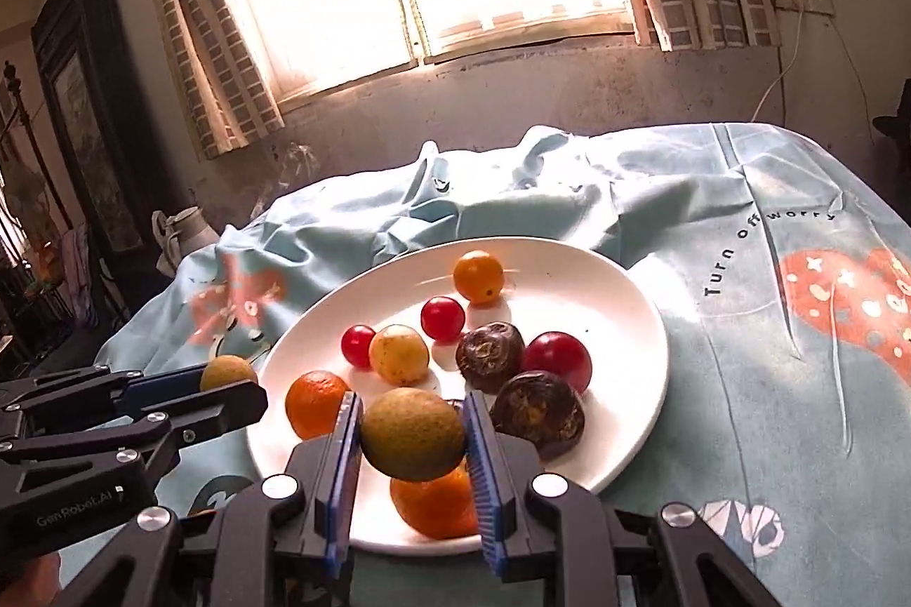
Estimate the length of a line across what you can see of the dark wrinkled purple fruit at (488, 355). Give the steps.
Physical size ≈ 4.1 cm
Edge pixels: (465, 378), (516, 329)
Size in pixels = √((516 − 465)² + (378 − 329)²) = 71 px
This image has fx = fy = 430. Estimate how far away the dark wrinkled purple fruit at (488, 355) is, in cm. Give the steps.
Depth = focal length × physical size / size in pixels = 430 × 4.1 / 71 = 24.8 cm
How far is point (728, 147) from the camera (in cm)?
39.9
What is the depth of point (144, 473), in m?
0.093
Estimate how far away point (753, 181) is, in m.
0.301
